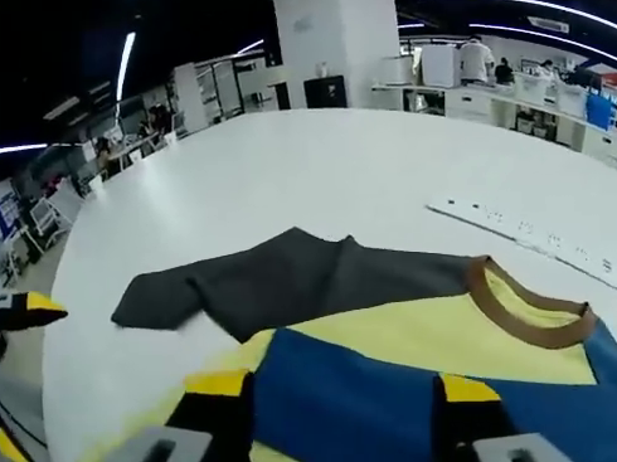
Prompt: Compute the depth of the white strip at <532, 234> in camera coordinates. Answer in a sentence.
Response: The estimated depth of the white strip at <532, 234> from the camera is 229 millimetres.

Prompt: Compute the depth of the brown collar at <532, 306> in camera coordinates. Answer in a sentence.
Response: The estimated depth of the brown collar at <532, 306> from the camera is 155 millimetres.

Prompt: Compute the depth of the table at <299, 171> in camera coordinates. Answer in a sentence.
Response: The estimated depth of the table at <299, 171> from the camera is 486 millimetres.

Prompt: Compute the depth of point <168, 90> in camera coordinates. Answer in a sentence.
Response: The estimated depth of point <168, 90> from the camera is 4674 millimetres.

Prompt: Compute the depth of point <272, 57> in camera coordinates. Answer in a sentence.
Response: The estimated depth of point <272, 57> from the camera is 2812 millimetres.

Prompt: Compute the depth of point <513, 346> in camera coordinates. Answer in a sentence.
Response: The estimated depth of point <513, 346> from the camera is 135 millimetres.

